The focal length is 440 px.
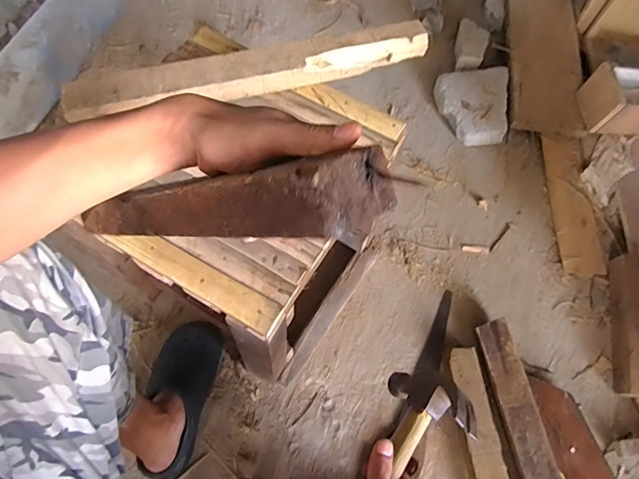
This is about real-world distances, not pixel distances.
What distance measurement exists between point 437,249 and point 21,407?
31.68 inches

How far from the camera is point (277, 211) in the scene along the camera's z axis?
0.242 m

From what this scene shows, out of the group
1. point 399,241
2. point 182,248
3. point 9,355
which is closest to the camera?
point 9,355

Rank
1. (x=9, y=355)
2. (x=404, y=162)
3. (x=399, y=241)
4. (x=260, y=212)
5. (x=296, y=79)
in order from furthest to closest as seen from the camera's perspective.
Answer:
(x=404, y=162)
(x=399, y=241)
(x=296, y=79)
(x=9, y=355)
(x=260, y=212)

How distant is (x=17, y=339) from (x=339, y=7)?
124.3 cm

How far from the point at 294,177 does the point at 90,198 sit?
0.572 ft

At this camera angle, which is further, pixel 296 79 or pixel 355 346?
pixel 355 346

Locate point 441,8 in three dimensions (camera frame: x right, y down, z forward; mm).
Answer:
(365, -695, 1329)

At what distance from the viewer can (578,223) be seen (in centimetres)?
102.9

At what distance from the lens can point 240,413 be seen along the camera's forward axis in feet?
2.738

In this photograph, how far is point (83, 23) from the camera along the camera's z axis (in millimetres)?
1241

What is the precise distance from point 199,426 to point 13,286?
48.1 centimetres

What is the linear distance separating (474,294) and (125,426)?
28.02 inches

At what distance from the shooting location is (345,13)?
1322 millimetres

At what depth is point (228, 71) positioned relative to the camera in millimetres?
629

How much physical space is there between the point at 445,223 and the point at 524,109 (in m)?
0.388

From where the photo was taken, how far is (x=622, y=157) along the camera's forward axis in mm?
1034

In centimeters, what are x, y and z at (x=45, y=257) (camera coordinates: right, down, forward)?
(-30.6, 2.0, 49.4)

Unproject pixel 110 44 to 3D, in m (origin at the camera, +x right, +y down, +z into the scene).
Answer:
(-0.577, -0.538, 1.219)

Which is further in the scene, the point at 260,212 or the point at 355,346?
the point at 355,346

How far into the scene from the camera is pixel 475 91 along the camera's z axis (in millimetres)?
1120

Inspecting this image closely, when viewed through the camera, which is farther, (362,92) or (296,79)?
(362,92)

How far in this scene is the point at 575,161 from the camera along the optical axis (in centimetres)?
108.8
